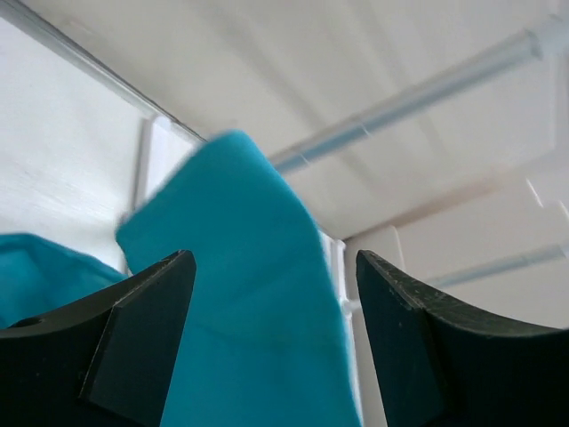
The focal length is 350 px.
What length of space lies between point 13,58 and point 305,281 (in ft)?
1.451

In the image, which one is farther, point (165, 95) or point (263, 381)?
point (165, 95)

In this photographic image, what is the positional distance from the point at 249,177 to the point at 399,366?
13.0 cm

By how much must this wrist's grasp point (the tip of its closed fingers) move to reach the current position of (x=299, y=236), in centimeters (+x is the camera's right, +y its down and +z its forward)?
(1.2, -0.7, 3.3)

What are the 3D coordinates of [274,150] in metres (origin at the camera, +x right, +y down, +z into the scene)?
(-0.026, -0.135, 0.694)

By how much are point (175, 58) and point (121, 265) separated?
0.308 meters

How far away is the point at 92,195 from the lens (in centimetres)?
41.8

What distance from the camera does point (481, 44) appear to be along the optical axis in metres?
0.527

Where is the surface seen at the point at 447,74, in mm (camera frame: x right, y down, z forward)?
(126, -113, 271)

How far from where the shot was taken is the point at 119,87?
0.511 m

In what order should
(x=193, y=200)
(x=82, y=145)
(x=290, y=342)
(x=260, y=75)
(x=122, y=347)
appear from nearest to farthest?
(x=122, y=347) < (x=290, y=342) < (x=193, y=200) < (x=82, y=145) < (x=260, y=75)

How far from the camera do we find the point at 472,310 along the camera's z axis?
0.083 metres

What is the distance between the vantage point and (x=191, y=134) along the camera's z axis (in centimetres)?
61.8

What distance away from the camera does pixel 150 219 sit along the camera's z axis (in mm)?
234

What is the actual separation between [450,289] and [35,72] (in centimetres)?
87.4

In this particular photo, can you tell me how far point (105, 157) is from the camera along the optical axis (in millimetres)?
450

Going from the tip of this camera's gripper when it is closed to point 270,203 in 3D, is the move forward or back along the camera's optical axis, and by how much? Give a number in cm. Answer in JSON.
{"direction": "forward", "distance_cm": 4.1}

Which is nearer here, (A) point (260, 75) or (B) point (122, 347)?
(B) point (122, 347)

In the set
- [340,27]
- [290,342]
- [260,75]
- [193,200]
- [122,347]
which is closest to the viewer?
[122,347]

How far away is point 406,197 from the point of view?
2.903 ft

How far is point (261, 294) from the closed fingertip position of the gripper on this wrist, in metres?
0.051

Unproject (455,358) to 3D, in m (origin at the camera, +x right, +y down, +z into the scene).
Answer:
(0.031, 0.026, 0.064)

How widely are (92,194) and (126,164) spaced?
7.4cm

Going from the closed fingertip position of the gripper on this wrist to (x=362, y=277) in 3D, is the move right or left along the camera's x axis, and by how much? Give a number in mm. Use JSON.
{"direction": "right", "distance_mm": 36}

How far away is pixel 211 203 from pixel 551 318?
780 millimetres

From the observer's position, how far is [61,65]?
0.441 m

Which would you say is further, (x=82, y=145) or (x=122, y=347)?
(x=82, y=145)
